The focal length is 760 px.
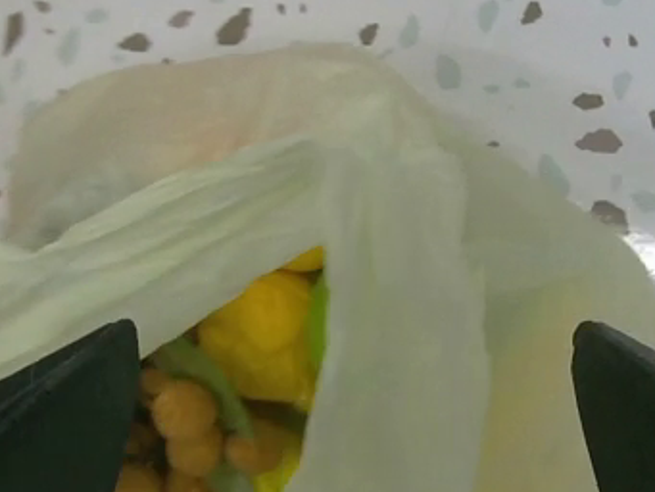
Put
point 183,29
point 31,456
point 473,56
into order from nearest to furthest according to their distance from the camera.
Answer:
point 31,456, point 473,56, point 183,29

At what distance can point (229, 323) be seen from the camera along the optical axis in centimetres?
33.5

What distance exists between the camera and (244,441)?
334 millimetres

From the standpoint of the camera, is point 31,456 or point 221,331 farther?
point 221,331

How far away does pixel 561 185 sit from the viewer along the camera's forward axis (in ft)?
1.19

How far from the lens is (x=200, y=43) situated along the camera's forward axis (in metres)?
0.41

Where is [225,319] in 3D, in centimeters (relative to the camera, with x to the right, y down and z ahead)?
(-4.5, 3.3, 33.5)

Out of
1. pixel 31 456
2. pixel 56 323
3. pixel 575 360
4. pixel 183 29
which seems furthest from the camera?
pixel 183 29

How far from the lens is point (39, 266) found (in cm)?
25.1

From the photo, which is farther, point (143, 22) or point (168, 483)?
point (143, 22)

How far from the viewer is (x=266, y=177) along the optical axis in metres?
0.23

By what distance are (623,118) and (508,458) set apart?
0.556ft

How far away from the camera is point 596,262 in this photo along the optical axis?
0.34 metres

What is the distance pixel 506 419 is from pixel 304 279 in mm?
111

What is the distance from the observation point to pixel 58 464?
11.2 cm

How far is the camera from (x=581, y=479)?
13.15 inches

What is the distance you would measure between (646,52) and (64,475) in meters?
0.33

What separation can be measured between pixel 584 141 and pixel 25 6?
320 millimetres

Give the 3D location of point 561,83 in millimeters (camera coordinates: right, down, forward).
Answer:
(114, -79, 364)

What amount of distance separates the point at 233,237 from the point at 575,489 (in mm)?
206

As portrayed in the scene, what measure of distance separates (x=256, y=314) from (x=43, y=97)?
0.20 meters

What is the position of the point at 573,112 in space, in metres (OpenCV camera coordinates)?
(0.120, -0.065, 0.362)

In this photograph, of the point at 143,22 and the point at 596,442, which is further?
the point at 143,22
